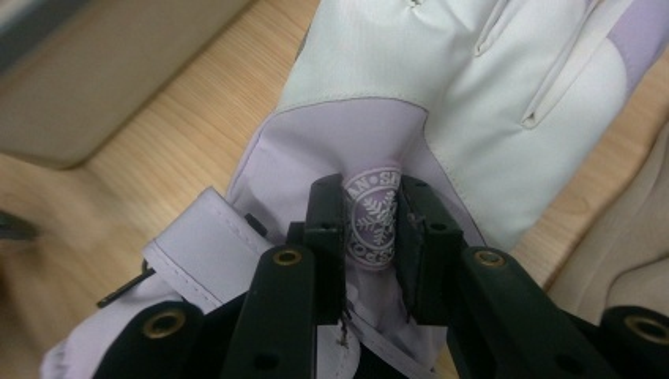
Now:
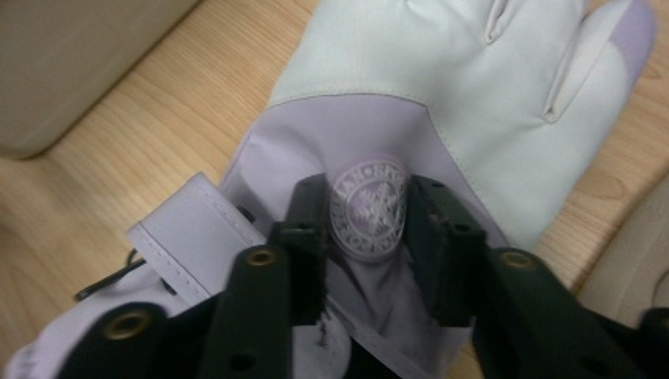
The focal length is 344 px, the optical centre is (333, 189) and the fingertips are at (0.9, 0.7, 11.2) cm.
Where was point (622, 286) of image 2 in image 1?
[582, 288]
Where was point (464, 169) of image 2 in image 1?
[449, 172]
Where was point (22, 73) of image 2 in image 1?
[73, 96]
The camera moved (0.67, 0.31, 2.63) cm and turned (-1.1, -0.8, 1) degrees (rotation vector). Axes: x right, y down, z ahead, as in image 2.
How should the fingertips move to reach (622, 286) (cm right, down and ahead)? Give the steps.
Same point in image 1: (582, 288)
Lens distortion: small
Without the rotation = (582, 288) rotated by (1.1, 0.8, -1) degrees = (590, 277)
Shift in x = 590 - 622 = -32 px
Pixels from centre = 590 - 333 = 257 px
Depth = (focal length · move right - pixels from centre · move ahead) / shift = (344 · 0.67 - 257 · 2.63) / (-32) = (230.48 - 675.91) / (-32) = -445.43 / (-32) = 13.9 cm
Right of the camera = (x - centre x) · depth / focal length = (622 - 333) · 13.9 / 344 = 11.7 cm
Down from the camera = (y - centre y) · depth / focal length = (286 - 189) · 13.9 / 344 = 3.9 cm
From the fingertips = (right, down, depth) - fingertips = (11.7, 3.9, 13.9) - (0.9, 0.7, 11.2) = (10.8, 3.2, 2.7) cm
If I closed now, would that point be between the fingertips? no
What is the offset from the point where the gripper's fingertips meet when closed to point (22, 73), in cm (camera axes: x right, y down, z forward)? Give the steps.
Same point in image 1: (73, 96)
Lens distortion: small
Without the rotation = (73, 96) rotated by (1.1, 0.8, -1) degrees = (78, 94)
Shift in x = 78 - 22 = 56 px
Pixels from centre = 78 - 333 = -255 px
Depth = (focal length · move right - pixels from centre · move ahead) / shift = (344 · 0.67 - (-255) · 2.63) / 56 = (230.48 - (-670.65)) / 56 = 901.13 / 56 = 16.1 cm
Right of the camera ≈ -14.7 cm
Down from the camera ≈ -5.5 cm
From the fingertips = (right, down, depth) - fingertips = (-14.7, -5.5, 16.1) - (0.9, 0.7, 11.2) = (-15.6, -6.2, 4.9) cm
If I closed now, would that point be between the fingertips? no
